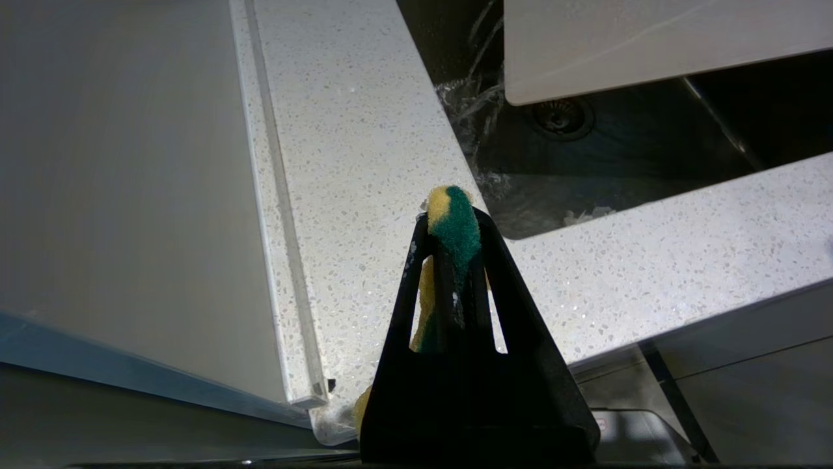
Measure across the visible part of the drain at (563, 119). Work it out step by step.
Actual size ~ 10.3 cm
Endpoints: (536, 125), (594, 114)
Apparent size = sqrt((594 - 536)**2 + (125 - 114)**2) = 59 px
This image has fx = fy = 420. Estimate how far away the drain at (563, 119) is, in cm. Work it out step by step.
Depth = focal length * actual size / apparent size = 420 * 10.3 / 59 = 73.3 cm
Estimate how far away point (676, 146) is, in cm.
67.2
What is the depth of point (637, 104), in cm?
71.5
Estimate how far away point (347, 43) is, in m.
0.45
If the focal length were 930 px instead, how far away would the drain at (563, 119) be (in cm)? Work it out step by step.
Depth = focal length * actual size / apparent size = 930 * 10.3 / 59 = 162.4 cm
